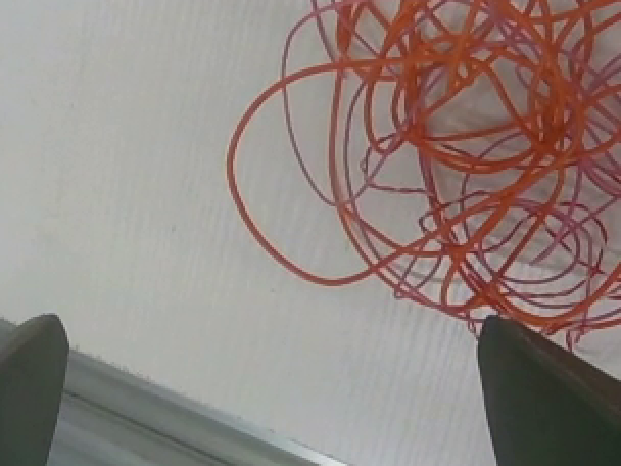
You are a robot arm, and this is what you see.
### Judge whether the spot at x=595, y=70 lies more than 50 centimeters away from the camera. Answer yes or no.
No

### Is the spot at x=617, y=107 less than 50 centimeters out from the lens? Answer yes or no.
Yes

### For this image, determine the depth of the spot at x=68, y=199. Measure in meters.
Roughly 0.331 meters from the viewpoint.

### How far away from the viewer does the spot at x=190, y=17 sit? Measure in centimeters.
Looks like 29.3 centimeters.

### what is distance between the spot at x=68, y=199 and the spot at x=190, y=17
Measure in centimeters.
Straight line: 9.5 centimeters.

